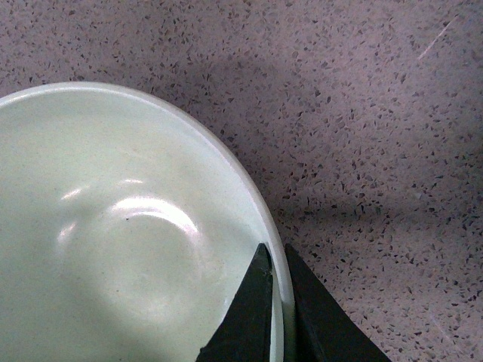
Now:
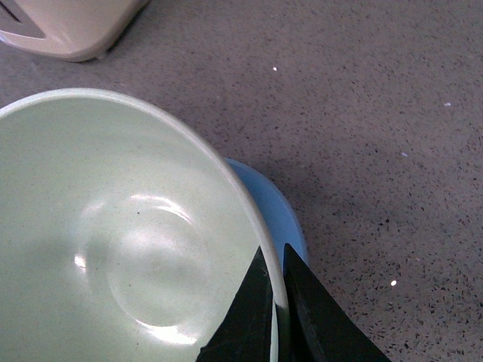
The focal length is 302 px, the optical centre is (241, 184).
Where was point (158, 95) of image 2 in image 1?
out of view
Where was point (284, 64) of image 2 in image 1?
out of view
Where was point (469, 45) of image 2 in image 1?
out of view
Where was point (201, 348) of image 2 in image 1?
moved
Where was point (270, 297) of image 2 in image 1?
on the gripper
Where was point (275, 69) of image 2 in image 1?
out of view
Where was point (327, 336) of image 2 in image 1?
on the gripper
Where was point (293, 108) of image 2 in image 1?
out of view
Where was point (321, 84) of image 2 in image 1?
out of view
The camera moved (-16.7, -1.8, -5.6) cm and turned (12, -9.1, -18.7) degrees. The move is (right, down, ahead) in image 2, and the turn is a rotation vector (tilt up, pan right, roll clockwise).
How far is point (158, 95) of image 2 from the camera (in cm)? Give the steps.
In image 1: out of view, so can't triangulate
Estimated depth ≈ 29.0 cm
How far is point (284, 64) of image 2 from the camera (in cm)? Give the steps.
In image 1: out of view, so can't triangulate
Estimated depth ≈ 28.0 cm
